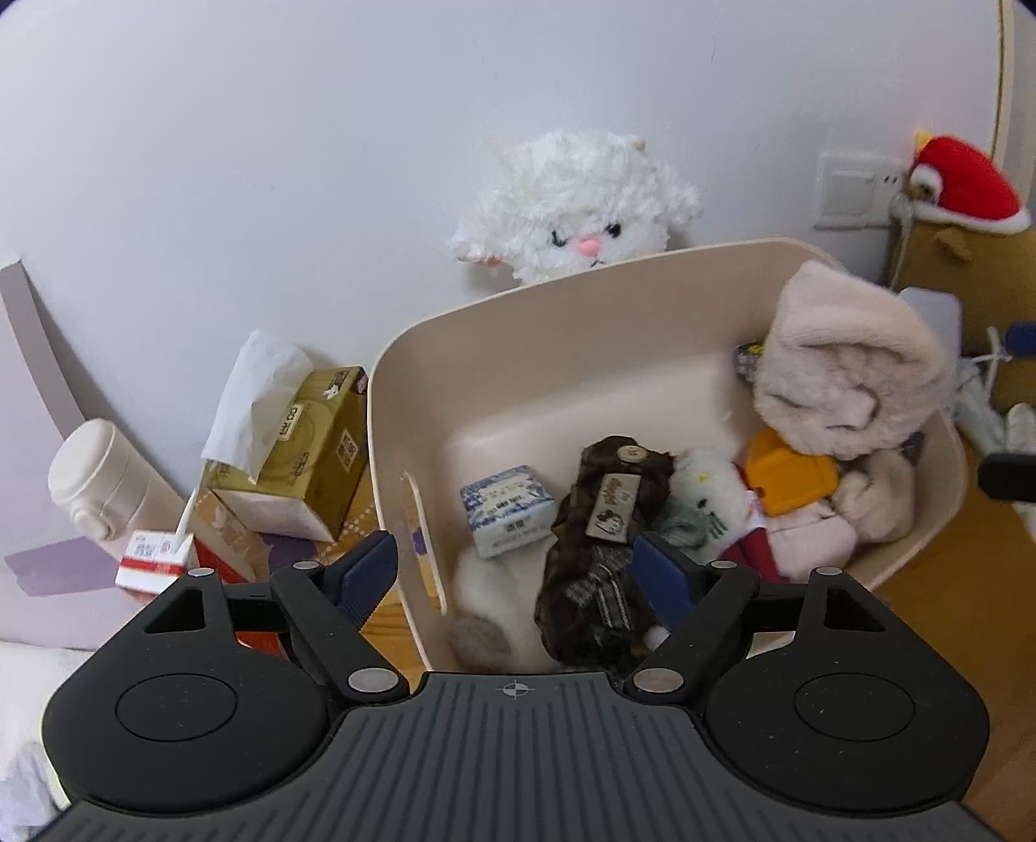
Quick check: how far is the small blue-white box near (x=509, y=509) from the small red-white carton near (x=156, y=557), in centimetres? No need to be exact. 19 centimetres
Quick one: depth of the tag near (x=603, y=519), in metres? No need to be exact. It's roughly 0.22 metres from the lens.
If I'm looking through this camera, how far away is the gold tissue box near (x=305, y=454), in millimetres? Roughly 321 millimetres from the viewpoint.
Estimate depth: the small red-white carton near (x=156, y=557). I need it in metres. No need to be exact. 0.19 metres, roughly.
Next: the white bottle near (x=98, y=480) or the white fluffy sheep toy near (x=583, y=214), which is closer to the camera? The white bottle is nearer the lens.
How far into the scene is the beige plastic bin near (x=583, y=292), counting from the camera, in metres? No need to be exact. 0.26 metres from the camera.
